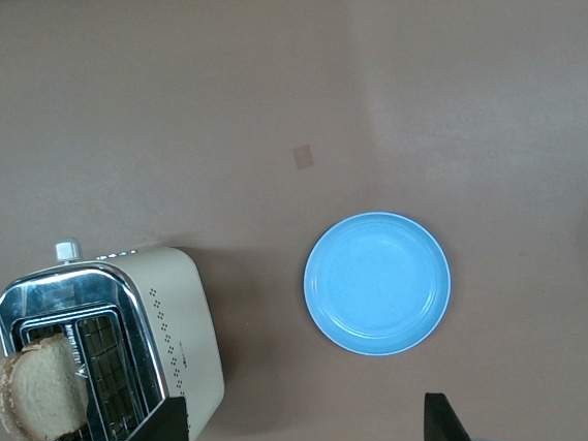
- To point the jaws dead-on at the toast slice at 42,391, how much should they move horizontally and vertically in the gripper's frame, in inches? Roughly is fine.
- Move 11 in to the left and 4 in down.
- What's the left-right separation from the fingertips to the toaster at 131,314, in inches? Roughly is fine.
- My estimate is 8 in to the left.
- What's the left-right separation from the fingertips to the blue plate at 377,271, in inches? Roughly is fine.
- My estimate is 3 in to the right.
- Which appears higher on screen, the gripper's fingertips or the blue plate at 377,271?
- The blue plate at 377,271 is higher in the 2D image.
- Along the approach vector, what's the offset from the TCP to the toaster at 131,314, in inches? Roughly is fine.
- 9 in or so.
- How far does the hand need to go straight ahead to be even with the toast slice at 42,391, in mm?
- Around 214 mm to go.
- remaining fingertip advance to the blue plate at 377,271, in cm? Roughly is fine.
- Approx. 39 cm.
